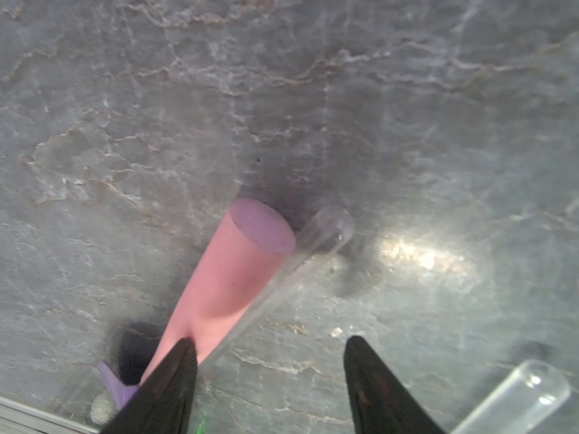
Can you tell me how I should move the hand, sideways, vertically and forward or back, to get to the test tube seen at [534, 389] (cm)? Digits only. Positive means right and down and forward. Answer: (+11.3, +2.4, +0.1)
